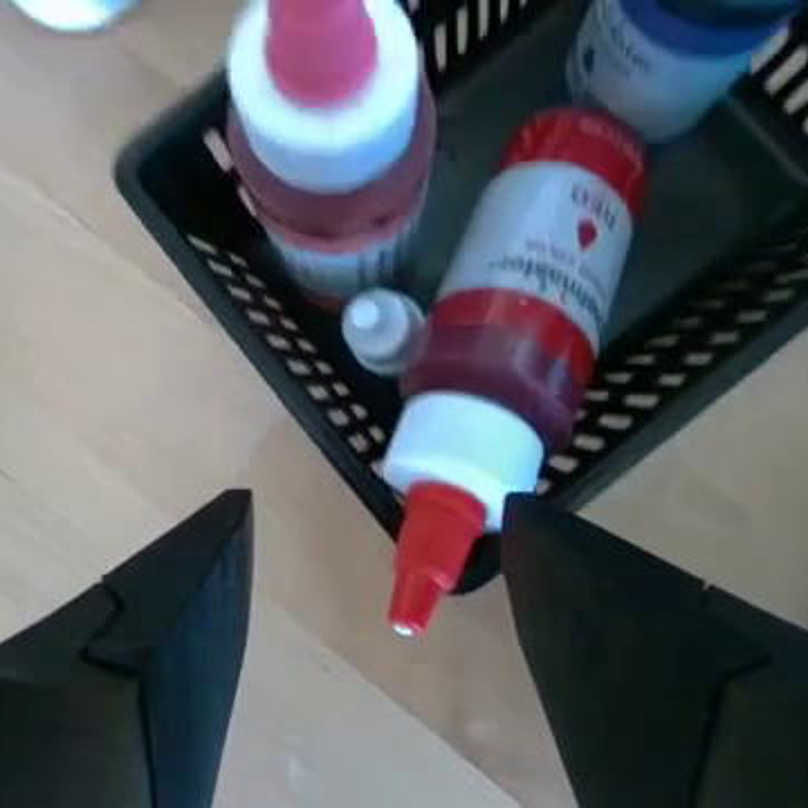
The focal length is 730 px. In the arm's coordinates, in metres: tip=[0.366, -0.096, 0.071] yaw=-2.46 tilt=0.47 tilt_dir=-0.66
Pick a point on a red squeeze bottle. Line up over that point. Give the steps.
Red squeeze bottle: at (524, 292)
Where the gripper would land: (391, 513)
Gap right in the image ≈ 0.025 m
Gap up in the image ≈ 0.042 m
Image right, in the arm's axes = (cos(yaw), sin(yaw)) = (cos(-2.46), sin(-2.46)) = (-0.777, -0.630)
Image up, in the arm's axes = (-sin(yaw), cos(yaw)) = (0.630, -0.777)
Move = gap right × image right + gap up × image up = 0.025 × (-0.777, -0.630) + 0.042 × (0.630, -0.777) = (0.007, -0.048) m
Target = tip + move = (0.366, -0.096) + (0.007, -0.048) = (0.373, -0.144) m
Length of the move = √(0.007² + (-0.048)²) = 0.049 m
Lined up before moving (within 0.02 m)? 0.049 ≥ 0.02, so no
